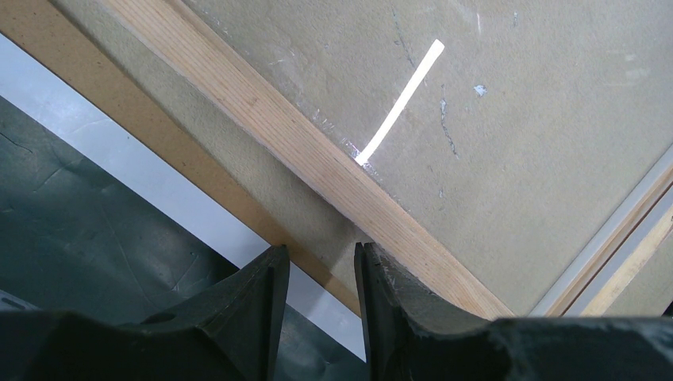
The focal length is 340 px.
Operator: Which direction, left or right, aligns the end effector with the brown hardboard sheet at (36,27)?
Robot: Left, judging by the image.
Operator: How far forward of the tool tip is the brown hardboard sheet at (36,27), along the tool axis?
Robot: 1.2 in in the pointing direction.
